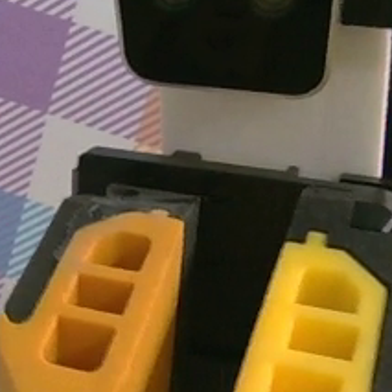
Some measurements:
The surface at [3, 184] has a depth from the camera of 72.4 cm.
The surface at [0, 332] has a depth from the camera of 11.6 cm.
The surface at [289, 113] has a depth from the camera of 15.8 cm.
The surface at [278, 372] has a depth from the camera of 11.0 cm.
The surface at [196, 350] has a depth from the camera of 16.8 cm.
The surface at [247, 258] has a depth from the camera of 16.0 cm.
